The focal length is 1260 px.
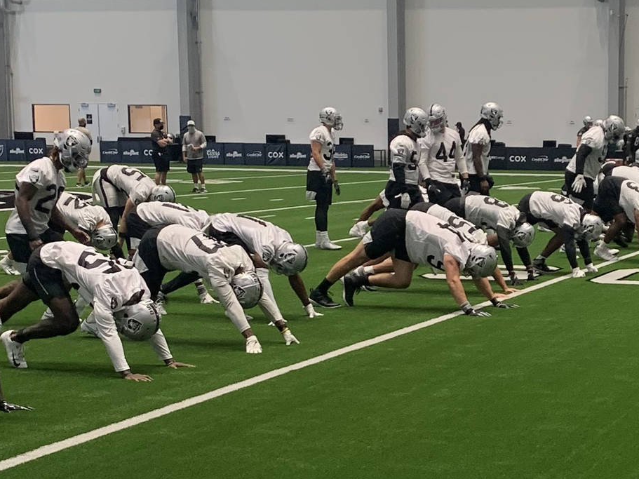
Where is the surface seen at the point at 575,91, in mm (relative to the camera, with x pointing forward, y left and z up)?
(42256, -8573, 4958)

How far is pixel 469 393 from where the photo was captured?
29.0ft

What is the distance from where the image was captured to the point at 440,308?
1284 cm

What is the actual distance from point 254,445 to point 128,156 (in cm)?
4116

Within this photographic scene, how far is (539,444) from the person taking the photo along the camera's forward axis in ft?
24.4

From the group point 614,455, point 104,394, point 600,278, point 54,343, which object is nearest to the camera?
point 614,455

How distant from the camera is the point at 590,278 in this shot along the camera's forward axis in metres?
14.8

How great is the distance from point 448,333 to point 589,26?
107 feet

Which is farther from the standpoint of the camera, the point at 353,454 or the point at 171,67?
the point at 171,67

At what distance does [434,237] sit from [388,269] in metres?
1.65

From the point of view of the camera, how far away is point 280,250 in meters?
11.1

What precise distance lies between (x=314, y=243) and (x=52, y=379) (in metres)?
9.94

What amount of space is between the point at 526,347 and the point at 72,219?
5285mm

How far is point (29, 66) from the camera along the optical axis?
4985cm

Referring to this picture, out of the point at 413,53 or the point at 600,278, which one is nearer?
the point at 600,278

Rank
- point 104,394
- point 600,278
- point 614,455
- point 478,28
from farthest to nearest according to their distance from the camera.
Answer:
point 478,28 → point 600,278 → point 104,394 → point 614,455

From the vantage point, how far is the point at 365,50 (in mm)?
45215

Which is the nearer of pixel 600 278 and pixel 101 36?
pixel 600 278

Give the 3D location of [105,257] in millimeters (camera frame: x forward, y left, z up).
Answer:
(9559, 1634, -139)

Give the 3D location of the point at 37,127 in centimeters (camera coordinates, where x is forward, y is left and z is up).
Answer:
(5017, 1132, 448)

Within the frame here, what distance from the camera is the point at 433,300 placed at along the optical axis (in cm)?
1341

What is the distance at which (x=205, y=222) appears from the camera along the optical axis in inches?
490

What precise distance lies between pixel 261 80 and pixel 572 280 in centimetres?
3329
